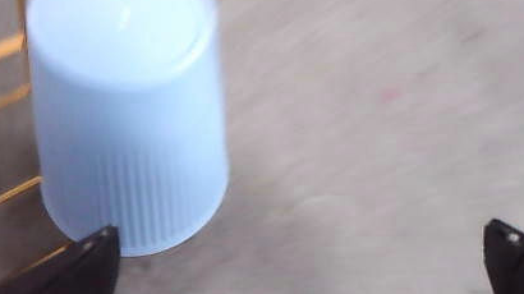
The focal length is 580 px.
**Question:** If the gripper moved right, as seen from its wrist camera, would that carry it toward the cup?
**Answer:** no

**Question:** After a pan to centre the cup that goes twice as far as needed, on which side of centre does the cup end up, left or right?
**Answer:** right

